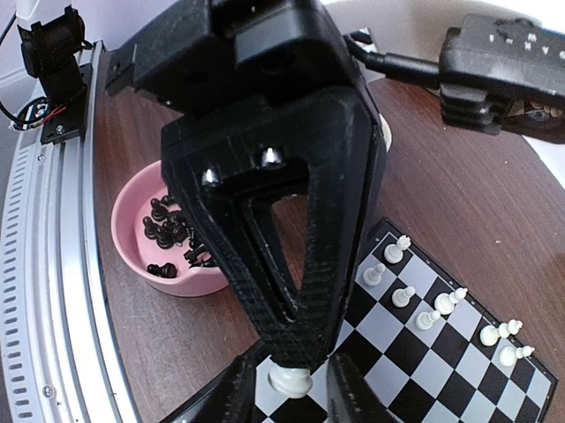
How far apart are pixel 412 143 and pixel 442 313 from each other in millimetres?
239

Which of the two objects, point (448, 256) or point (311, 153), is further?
point (448, 256)

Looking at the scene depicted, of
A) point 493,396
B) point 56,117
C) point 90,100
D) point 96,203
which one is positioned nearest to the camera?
point 493,396

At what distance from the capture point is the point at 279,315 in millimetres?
88

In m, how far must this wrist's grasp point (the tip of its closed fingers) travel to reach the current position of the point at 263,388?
0.121

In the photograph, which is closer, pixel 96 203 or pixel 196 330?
pixel 196 330

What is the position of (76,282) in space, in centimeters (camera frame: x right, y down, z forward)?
(-19.2, 6.7, 22.1)

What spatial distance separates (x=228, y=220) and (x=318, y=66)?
53mm

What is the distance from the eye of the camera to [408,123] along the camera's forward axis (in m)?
0.404

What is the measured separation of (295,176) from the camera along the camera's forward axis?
0.292ft

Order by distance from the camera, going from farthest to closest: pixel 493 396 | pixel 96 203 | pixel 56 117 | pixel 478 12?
1. pixel 56 117
2. pixel 96 203
3. pixel 493 396
4. pixel 478 12

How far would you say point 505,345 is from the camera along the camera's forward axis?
21.6 centimetres

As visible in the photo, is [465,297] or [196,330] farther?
[465,297]

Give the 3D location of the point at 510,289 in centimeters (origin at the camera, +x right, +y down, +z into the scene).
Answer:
(25.7, 9.2, 26.9)

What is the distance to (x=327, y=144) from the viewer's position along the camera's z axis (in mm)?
68

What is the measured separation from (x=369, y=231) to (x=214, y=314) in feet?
0.538

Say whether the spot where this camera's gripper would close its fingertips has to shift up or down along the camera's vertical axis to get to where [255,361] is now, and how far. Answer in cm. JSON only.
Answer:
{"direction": "down", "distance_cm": 5.6}

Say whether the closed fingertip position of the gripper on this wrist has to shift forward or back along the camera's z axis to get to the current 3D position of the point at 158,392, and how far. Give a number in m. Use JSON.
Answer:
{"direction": "forward", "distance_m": 0.093}

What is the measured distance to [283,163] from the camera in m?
0.075

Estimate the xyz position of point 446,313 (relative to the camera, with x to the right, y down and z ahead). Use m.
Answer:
(0.140, 0.092, 0.227)

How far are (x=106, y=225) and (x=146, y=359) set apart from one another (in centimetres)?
13.7

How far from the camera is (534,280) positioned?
278 mm

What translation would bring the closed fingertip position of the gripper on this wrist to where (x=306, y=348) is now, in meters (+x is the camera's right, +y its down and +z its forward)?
(0.004, -0.013, -0.011)

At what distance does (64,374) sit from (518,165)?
0.658m

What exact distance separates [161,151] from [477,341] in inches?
11.28

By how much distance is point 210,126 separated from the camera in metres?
0.082

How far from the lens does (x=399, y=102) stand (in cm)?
43.4
